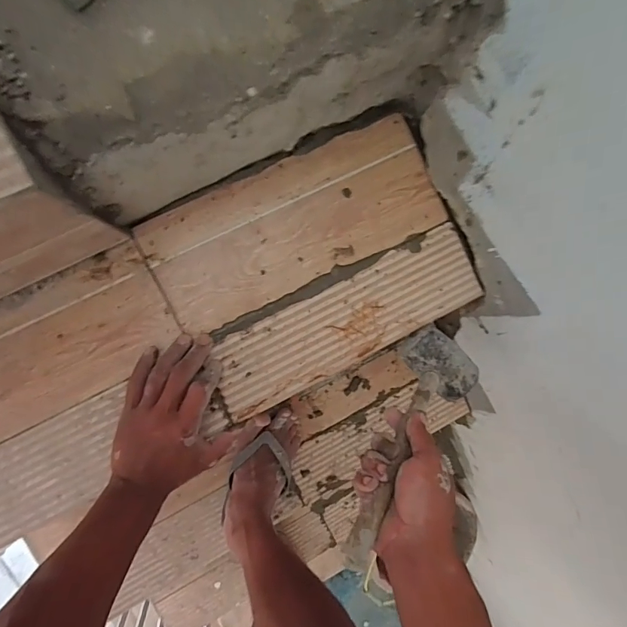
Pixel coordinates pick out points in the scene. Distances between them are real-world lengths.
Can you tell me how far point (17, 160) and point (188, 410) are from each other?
0.261 m

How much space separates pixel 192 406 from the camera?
0.421m

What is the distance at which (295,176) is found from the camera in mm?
485

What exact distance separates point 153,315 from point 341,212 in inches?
9.59

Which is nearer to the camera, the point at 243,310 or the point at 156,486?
the point at 156,486

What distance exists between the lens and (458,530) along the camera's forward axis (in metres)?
1.126

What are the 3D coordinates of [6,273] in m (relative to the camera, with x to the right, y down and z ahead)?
(-0.274, -0.035, 0.375)

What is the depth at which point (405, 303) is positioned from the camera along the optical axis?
0.509 m

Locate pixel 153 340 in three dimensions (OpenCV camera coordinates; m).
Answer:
(-0.176, 0.029, 0.462)

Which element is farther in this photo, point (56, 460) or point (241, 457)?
point (241, 457)

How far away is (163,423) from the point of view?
41.8cm

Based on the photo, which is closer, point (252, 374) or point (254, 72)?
point (254, 72)

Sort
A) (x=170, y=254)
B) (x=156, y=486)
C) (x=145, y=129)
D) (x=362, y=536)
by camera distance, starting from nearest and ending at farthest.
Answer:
(x=145, y=129)
(x=362, y=536)
(x=156, y=486)
(x=170, y=254)

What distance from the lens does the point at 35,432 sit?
449mm

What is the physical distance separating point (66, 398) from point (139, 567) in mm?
399

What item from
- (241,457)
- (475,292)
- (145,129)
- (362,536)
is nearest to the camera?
(145,129)

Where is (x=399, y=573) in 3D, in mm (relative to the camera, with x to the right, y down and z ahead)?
(68, 205, 332)

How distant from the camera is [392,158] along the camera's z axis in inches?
19.44

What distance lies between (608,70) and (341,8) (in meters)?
0.447

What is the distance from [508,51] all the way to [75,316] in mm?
471

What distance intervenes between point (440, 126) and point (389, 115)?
9.0cm

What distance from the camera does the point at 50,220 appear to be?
29.8 cm

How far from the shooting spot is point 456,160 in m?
0.444
